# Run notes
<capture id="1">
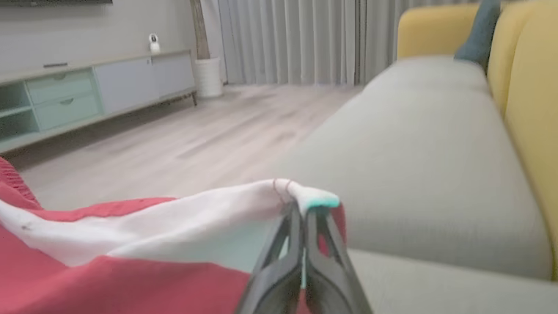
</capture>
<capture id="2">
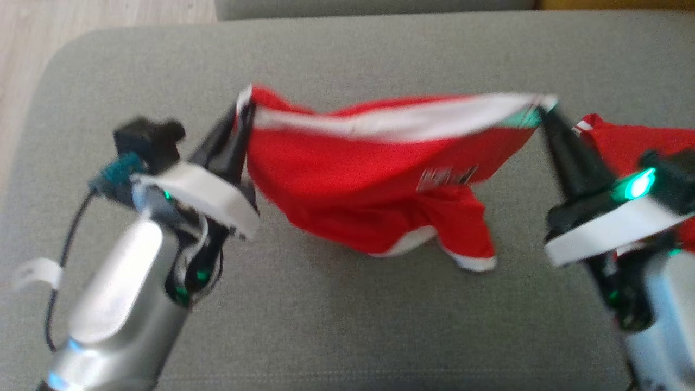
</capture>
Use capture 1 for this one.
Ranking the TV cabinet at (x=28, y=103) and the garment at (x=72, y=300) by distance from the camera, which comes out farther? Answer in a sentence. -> Of the TV cabinet at (x=28, y=103) and the garment at (x=72, y=300), the camera is farther from the TV cabinet.
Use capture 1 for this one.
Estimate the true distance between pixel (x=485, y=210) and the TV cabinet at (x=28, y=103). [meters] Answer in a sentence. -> A string stretched from pixel (x=485, y=210) to the TV cabinet at (x=28, y=103) would measure 2.4 metres.
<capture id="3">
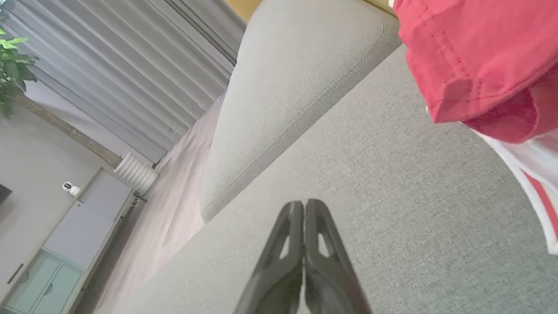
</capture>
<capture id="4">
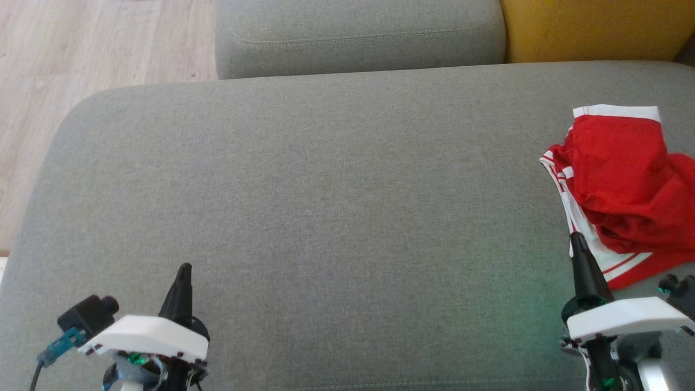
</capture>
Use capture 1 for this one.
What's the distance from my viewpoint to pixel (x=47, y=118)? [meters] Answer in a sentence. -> The estimated depth of pixel (x=47, y=118) from the camera is 2.2 metres.
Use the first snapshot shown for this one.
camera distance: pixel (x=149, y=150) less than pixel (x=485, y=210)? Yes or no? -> No.
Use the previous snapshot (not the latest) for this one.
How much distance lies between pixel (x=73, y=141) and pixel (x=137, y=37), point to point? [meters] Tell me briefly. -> Pixel (x=73, y=141) and pixel (x=137, y=37) are 1.2 metres apart.
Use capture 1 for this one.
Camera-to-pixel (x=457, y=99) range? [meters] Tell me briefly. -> The depth of pixel (x=457, y=99) is 1.3 metres.
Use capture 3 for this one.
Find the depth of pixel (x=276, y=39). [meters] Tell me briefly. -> Looking through the camera, pixel (x=276, y=39) is about 1.2 metres away.
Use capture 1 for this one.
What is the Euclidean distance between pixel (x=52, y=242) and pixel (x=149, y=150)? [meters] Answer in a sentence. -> A string stretched from pixel (x=52, y=242) to pixel (x=149, y=150) would measure 2.2 metres.
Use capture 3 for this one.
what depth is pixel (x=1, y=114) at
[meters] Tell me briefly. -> Pixel (x=1, y=114) appears at a camera distance of 3.3 metres.
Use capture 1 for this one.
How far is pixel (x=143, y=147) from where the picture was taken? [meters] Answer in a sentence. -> Relative to the camera, pixel (x=143, y=147) sits at a depth of 2.3 metres.
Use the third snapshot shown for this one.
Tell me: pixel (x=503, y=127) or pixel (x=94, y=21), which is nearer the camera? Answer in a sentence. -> Comparing how far pixel (x=503, y=127) and pixel (x=94, y=21) are from the camera, the nearer is pixel (x=503, y=127).
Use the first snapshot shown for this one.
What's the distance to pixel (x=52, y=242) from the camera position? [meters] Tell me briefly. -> Looking through the camera, pixel (x=52, y=242) is about 0.2 metres away.
